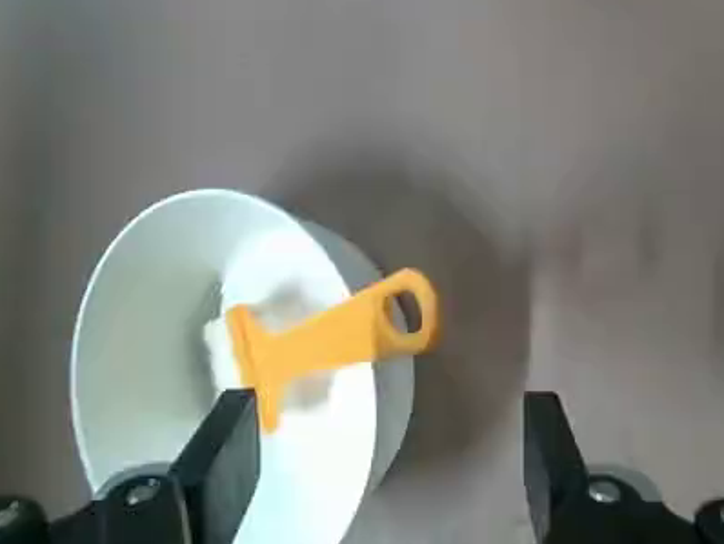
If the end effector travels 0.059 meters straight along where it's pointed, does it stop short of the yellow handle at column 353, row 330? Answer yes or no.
No
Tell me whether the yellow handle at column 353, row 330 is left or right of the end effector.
Left
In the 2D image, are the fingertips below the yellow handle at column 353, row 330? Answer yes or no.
Yes
